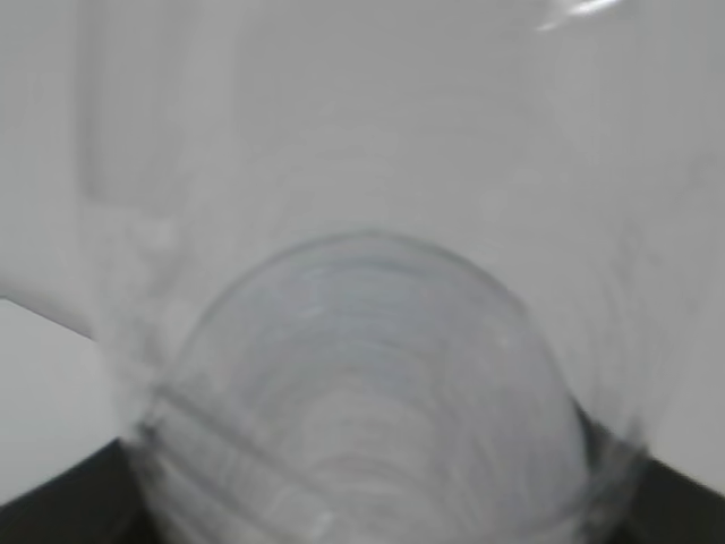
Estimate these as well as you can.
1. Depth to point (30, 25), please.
Roughly 17 inches
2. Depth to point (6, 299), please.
Roughly 22 inches
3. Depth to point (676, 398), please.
Roughly 14 inches
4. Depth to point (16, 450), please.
Roughly 16 inches
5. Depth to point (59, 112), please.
Roughly 17 inches
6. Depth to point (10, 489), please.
Roughly 15 inches
